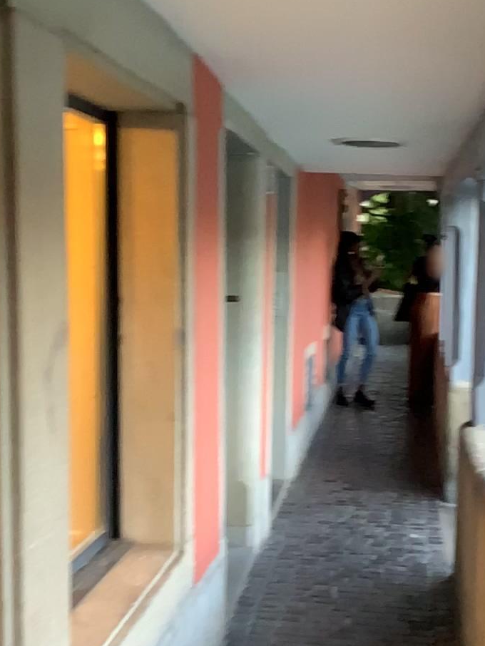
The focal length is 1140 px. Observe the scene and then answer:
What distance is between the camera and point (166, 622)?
10.7 feet

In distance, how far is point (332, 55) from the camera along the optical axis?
146 inches

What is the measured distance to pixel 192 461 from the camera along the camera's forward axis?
3.84m

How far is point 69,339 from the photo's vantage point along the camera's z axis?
330cm

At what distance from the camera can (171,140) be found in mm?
3689

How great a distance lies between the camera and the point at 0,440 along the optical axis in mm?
2075

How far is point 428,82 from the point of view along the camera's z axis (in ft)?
13.7

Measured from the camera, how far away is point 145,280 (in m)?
3.63
